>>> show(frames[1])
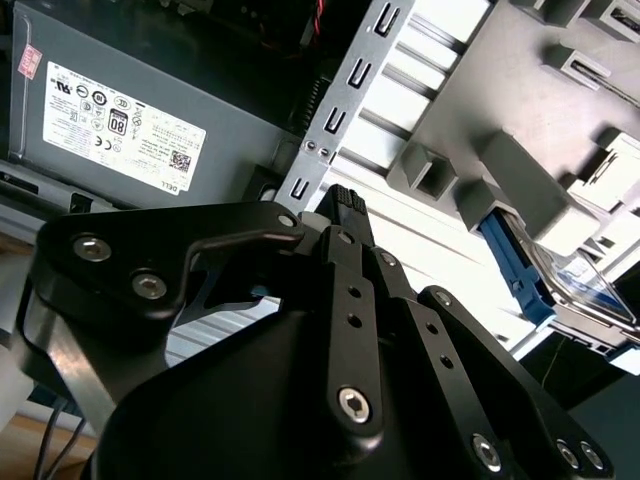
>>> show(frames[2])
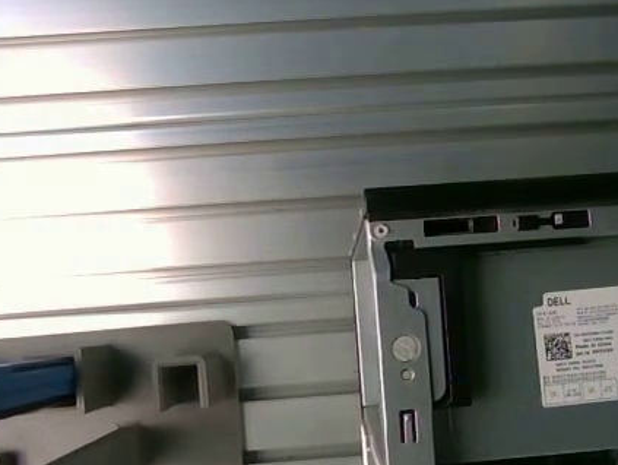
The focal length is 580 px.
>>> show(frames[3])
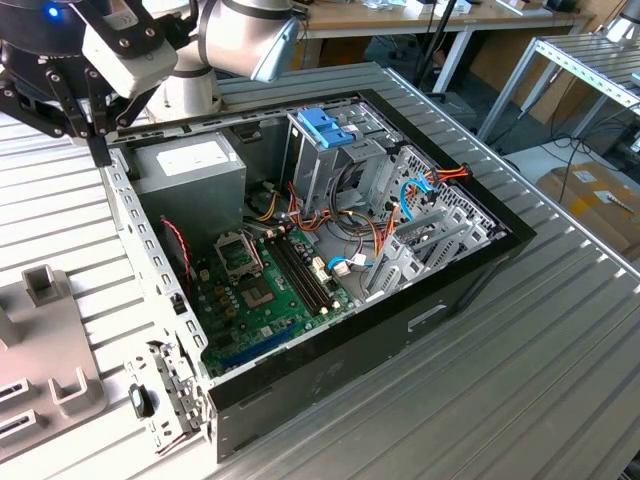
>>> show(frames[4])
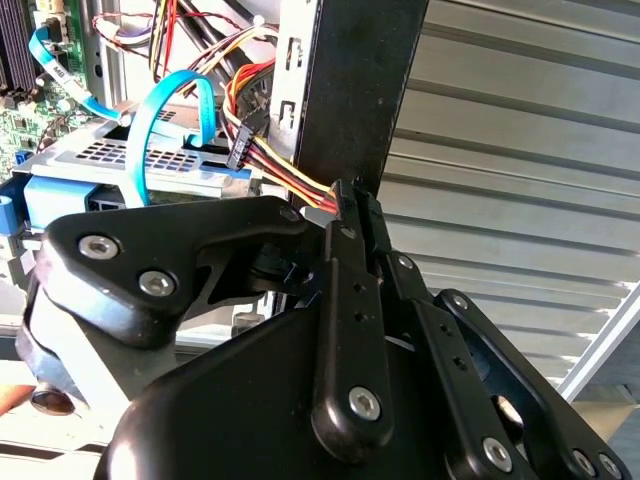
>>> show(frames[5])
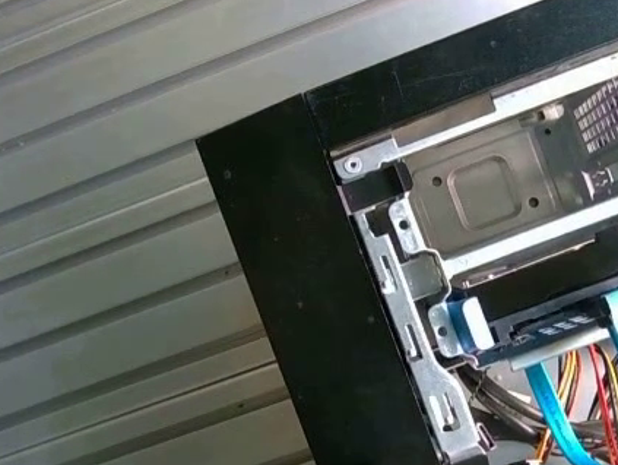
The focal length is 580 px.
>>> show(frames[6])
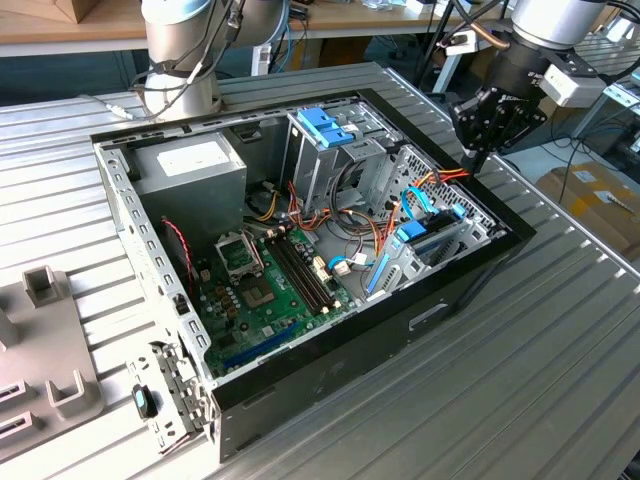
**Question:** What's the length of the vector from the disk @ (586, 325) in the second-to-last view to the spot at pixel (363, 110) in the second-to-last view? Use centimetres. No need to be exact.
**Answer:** 10

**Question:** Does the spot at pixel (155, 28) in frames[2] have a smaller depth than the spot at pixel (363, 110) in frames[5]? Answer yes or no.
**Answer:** No

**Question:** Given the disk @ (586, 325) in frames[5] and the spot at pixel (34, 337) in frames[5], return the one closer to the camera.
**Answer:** disk @ (586, 325) in frames[5]

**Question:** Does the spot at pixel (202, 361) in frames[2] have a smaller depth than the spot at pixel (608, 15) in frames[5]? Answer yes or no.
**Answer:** No

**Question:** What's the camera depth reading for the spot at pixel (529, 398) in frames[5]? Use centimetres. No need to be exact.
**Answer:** 26

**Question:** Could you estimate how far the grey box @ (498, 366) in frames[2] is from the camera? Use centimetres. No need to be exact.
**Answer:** 21

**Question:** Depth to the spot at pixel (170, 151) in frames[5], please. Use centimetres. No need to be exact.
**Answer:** 36

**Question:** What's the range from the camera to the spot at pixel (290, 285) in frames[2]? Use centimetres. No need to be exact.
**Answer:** 37

